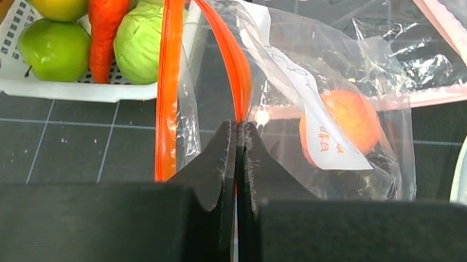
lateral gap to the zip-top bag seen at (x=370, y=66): 12.6 centimeters right
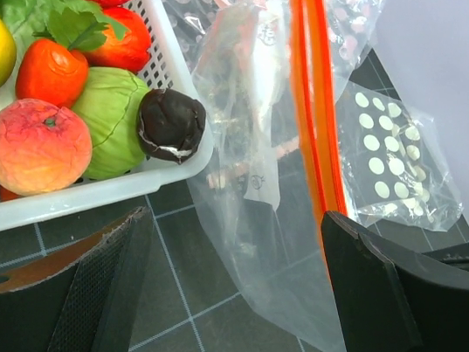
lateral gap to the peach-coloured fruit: 12.2 centimeters left
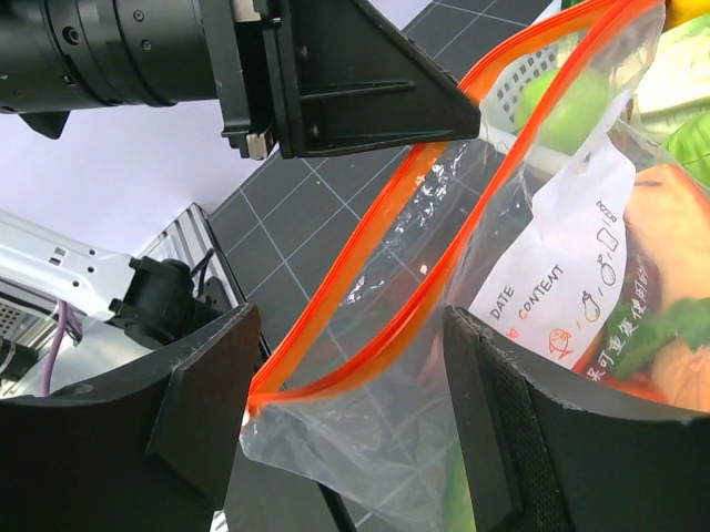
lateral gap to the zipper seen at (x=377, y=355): 1.1 centimeters right
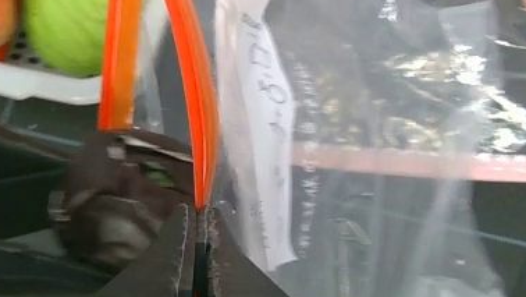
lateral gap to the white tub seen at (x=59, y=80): 7.6 centimeters left
